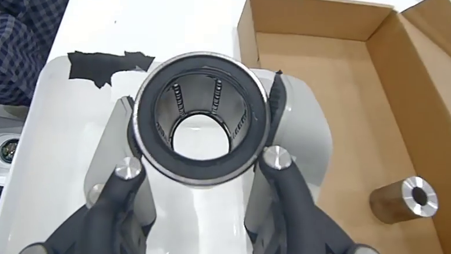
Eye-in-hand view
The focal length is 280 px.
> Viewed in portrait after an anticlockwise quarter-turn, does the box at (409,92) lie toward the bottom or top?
top
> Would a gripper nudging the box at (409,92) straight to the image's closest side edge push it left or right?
right
